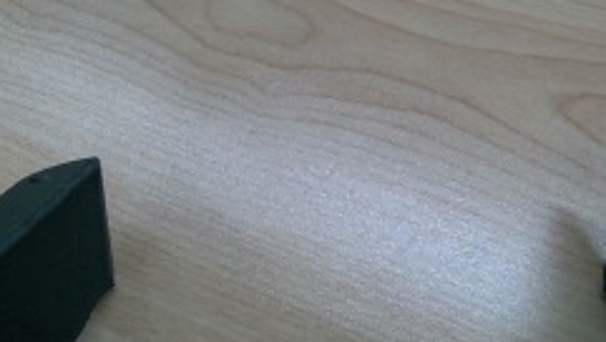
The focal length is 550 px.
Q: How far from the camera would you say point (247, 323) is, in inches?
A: ~3.8 in
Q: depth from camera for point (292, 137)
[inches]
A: ~4.4 in
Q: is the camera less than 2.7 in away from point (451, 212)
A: No
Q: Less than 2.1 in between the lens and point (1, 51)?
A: No
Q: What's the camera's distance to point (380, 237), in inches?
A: ~4.0 in
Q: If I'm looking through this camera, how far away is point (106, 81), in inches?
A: ~4.6 in
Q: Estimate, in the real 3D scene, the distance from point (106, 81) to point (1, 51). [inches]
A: ~1.0 in
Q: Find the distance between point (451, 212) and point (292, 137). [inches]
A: ~1.4 in
